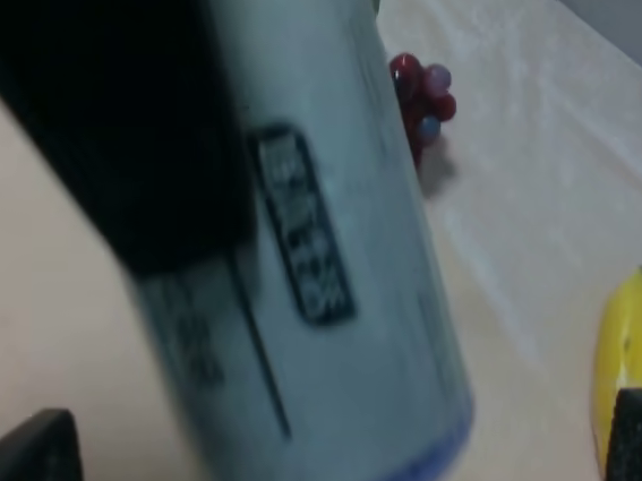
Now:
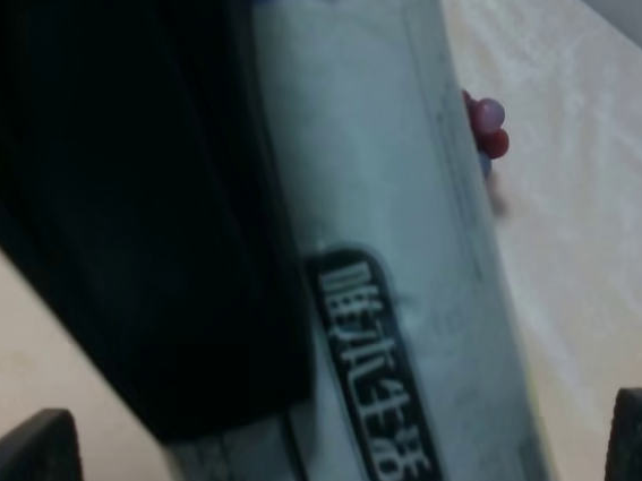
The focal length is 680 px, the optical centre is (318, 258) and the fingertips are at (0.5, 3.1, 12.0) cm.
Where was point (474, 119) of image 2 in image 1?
[423, 83]
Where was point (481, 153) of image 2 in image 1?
[430, 117]
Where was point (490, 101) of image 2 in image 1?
[438, 66]
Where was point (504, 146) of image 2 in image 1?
[451, 109]
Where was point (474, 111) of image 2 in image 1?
[423, 76]
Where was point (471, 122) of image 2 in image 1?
[419, 86]
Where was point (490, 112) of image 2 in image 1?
[437, 76]
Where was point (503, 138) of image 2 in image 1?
[450, 102]
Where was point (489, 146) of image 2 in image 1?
[438, 110]
